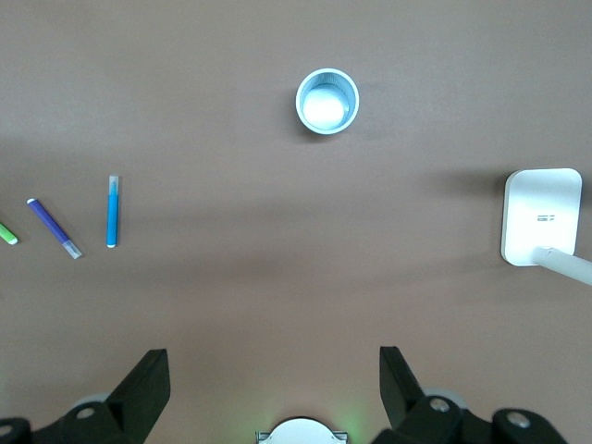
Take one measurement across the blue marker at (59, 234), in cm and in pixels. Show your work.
Actual size ≈ 13.0 cm
Edges: (30, 199), (78, 256)
Apparent size = sqrt((78 - 30)^2 + (256 - 199)^2) = 75 px
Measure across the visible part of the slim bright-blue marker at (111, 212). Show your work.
Actual size ≈ 12.9 cm
Edges: (111, 247), (113, 176)
Apparent size = sqrt((113 - 111)^2 + (247 - 176)^2) = 71 px
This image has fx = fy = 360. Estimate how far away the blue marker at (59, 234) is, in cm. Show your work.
Distance from the camera = focal length * actual size / apparent size = 360 * 13.0 / 75 = 62.4 cm
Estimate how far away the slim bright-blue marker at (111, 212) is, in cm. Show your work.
Distance from the camera = focal length * actual size / apparent size = 360 * 12.9 / 71 = 65.4 cm
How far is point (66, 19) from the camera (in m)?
0.579
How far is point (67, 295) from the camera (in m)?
0.684
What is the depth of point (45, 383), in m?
0.728
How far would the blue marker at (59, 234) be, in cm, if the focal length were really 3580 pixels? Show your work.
Distance from the camera = focal length * actual size / apparent size = 3580 * 13.0 / 75 = 620.5 cm
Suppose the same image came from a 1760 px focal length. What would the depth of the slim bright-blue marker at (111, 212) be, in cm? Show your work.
Distance from the camera = focal length * actual size / apparent size = 1760 * 12.9 / 71 = 319.8 cm
